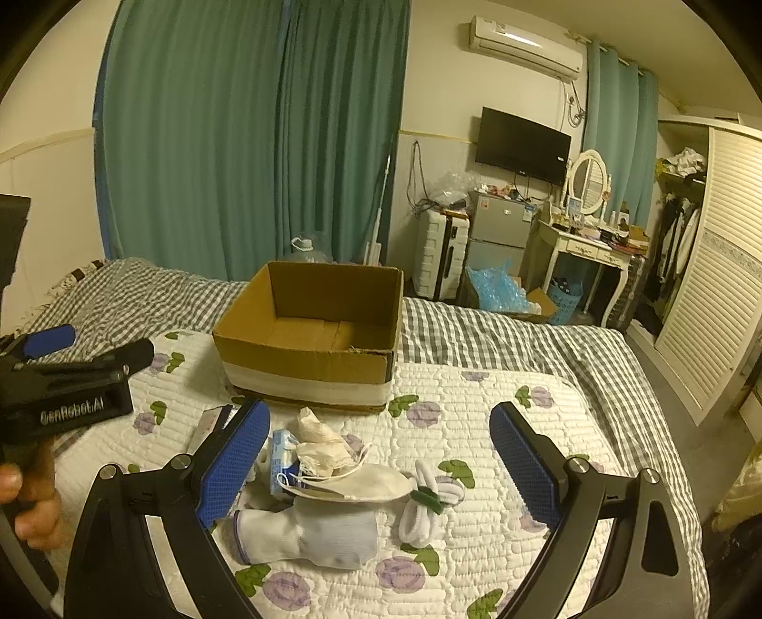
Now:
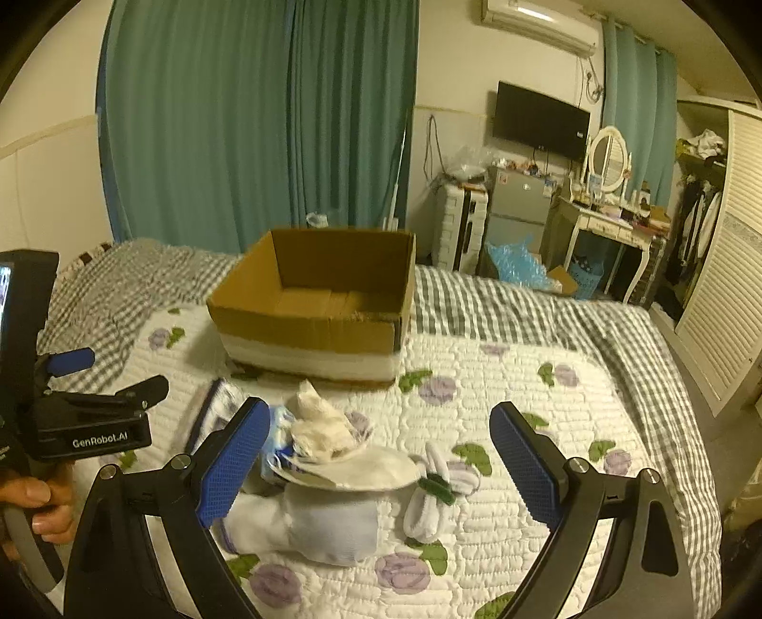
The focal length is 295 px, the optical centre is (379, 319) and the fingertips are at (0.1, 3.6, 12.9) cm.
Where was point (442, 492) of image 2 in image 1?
[432, 503]
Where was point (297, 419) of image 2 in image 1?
[300, 442]
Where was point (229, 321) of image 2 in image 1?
[233, 351]
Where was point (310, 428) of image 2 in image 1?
[314, 449]
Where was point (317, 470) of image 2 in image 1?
[321, 485]
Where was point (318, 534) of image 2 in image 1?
[325, 541]
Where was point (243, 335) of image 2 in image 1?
[246, 365]
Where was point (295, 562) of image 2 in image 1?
[303, 568]
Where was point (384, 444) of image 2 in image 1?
[377, 463]
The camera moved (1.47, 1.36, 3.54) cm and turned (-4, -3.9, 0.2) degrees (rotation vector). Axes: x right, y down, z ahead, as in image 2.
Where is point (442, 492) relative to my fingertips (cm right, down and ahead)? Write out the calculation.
Match in image 1: (432, 503)
Lens distortion: too large to triangulate
Depth: about 21.4 cm
Right of the camera: about 5.3 cm
Down from the camera: about 14.6 cm
Offset = (right, down, depth) - fingertips = (5.3, 14.6, 21.4) - (0.1, 3.6, 12.9) = (5.2, 11.0, 8.5) cm
Would the fingertips close on that exact spot? no
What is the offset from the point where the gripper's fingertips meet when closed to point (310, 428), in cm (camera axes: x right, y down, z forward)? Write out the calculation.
Match in image 1: (314, 449)
Lens distortion: too large to triangulate
Depth: about 23.9 cm
Right of the camera: about -6.0 cm
Down from the camera: about 9.4 cm
Offset = (right, down, depth) - fingertips = (-6.0, 9.4, 23.9) - (0.1, 3.6, 12.9) = (-6.1, 5.8, 11.0) cm
Would the fingertips close on that exact spot? no
